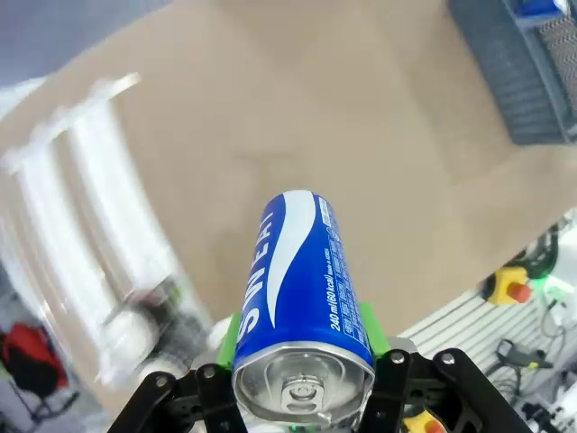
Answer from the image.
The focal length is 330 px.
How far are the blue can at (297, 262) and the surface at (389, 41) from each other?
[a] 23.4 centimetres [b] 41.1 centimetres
b
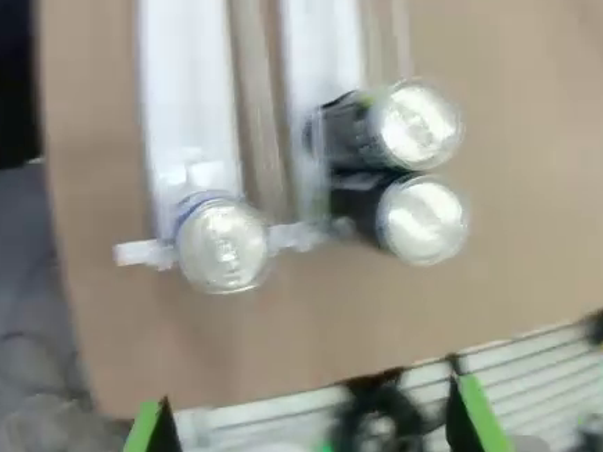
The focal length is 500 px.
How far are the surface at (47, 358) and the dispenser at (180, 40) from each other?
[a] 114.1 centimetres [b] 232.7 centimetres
a
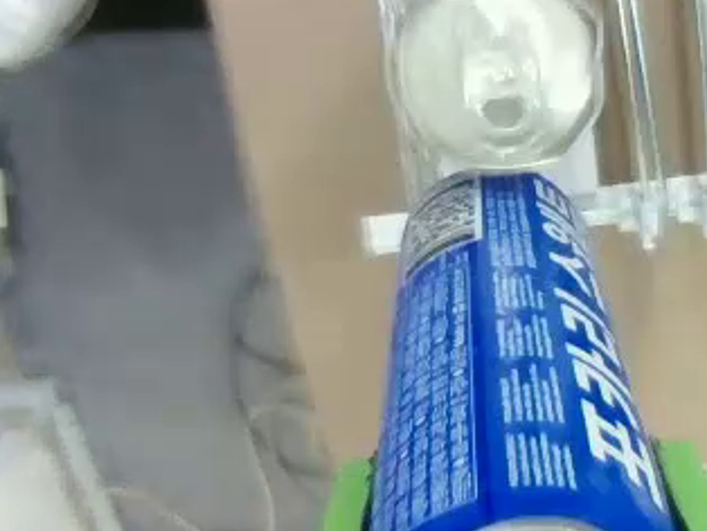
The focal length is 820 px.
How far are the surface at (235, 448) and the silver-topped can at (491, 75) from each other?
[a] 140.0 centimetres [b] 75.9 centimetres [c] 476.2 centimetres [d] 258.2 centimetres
a
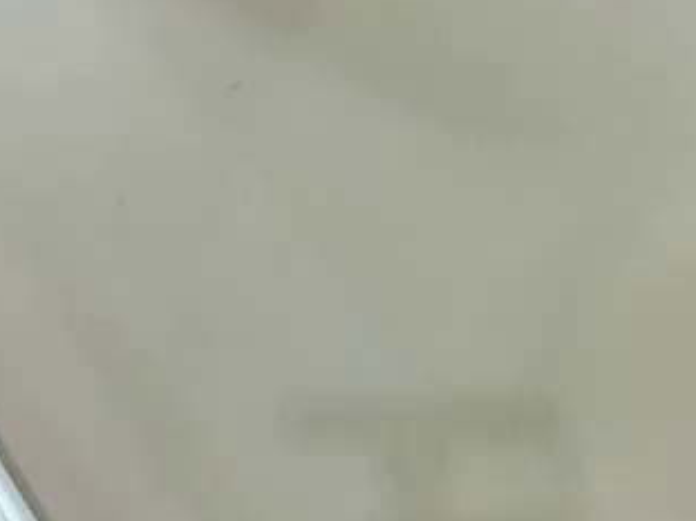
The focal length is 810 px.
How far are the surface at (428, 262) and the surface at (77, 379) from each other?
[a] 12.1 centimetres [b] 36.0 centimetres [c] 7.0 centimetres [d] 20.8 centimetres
a
